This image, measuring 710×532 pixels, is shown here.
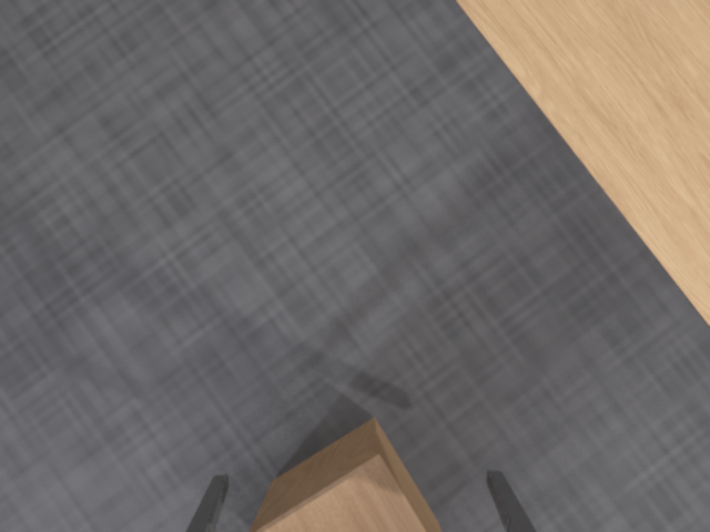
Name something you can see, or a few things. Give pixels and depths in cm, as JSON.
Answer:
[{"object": "cube", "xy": [347, 491], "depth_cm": 15.0}]

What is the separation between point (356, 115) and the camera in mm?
204

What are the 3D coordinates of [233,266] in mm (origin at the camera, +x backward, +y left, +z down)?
(-201, 49, 0)

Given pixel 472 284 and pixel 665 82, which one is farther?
pixel 665 82

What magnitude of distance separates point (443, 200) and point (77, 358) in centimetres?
16.1

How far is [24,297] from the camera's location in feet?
0.661

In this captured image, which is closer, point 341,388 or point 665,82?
point 341,388

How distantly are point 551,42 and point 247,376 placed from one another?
1076mm

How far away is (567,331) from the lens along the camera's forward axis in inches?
7.84

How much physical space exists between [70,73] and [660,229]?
109.1 cm

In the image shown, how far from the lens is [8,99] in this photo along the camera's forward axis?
0.206 meters

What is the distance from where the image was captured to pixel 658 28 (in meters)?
1.033

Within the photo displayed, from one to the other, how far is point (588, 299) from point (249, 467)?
0.495ft

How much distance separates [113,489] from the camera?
0.197 meters

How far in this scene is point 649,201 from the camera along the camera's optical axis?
3.325 feet

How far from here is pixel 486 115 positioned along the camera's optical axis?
204 millimetres

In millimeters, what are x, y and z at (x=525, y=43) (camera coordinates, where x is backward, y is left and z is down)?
(-1033, -353, -461)
